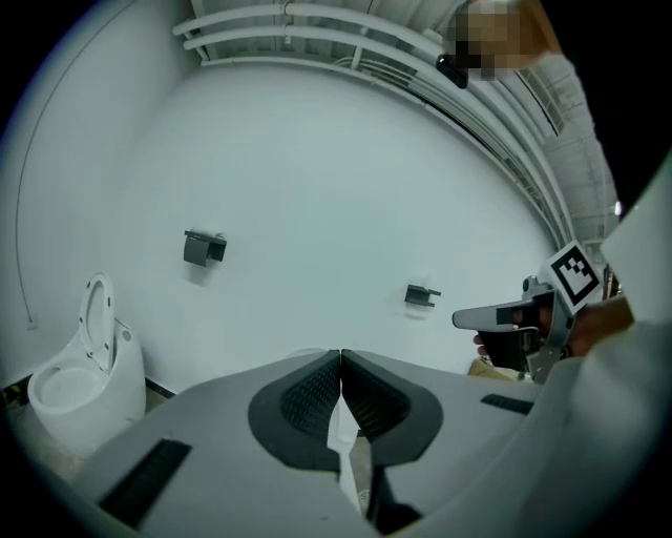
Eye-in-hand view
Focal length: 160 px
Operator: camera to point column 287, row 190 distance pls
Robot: Maybe 27.3 in.
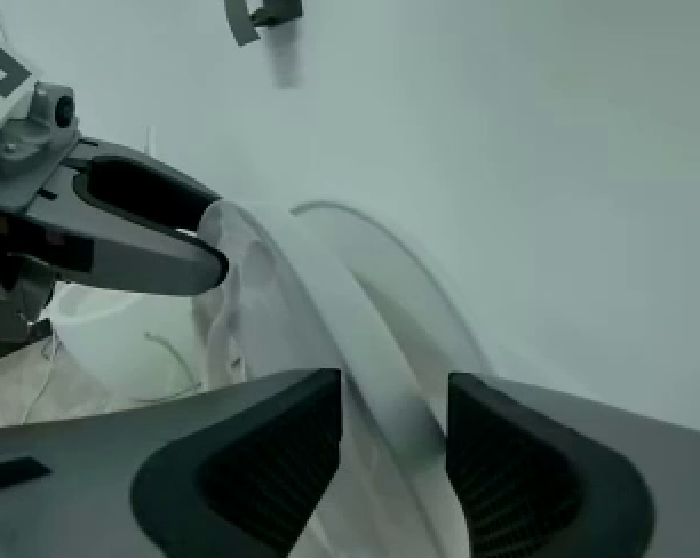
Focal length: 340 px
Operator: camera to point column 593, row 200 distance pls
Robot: Maybe 12.2 in.
